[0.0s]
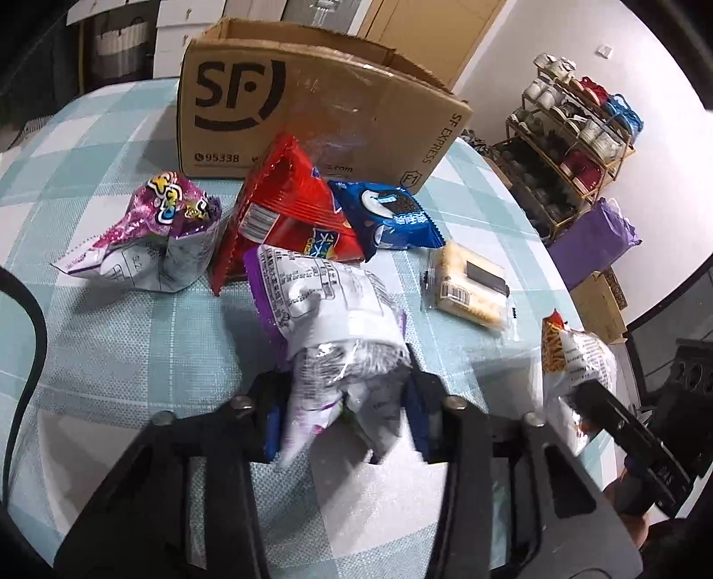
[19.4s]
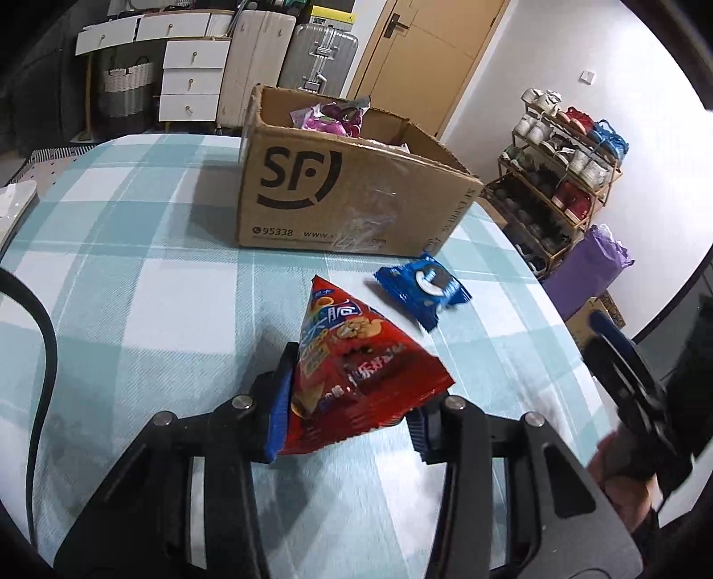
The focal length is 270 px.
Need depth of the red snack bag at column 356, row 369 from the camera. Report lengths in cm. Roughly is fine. 9 centimetres.
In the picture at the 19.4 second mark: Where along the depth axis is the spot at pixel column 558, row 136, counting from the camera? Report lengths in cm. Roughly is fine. 128 centimetres.
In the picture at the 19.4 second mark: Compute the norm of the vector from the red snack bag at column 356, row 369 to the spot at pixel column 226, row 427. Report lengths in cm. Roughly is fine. 5 centimetres.
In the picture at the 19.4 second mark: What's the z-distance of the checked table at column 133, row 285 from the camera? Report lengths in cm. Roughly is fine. 15 centimetres.
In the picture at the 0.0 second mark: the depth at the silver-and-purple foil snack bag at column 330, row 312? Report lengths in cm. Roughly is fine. 10 centimetres.
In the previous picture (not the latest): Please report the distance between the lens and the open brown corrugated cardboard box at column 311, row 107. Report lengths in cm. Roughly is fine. 16 centimetres.
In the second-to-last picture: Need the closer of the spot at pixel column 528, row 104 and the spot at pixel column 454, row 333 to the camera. The spot at pixel column 454, row 333.
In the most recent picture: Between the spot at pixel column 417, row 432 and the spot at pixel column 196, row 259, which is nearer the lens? The spot at pixel column 417, row 432.
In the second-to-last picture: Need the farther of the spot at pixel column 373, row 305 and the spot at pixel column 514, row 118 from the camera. The spot at pixel column 514, row 118.
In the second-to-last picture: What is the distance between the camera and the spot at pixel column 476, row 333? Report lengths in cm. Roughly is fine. 19 centimetres.
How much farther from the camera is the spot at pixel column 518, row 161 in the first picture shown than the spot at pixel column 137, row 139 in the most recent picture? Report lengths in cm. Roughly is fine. 127 centimetres.
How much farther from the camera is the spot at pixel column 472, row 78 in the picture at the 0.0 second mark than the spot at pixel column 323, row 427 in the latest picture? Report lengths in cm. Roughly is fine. 183 centimetres.
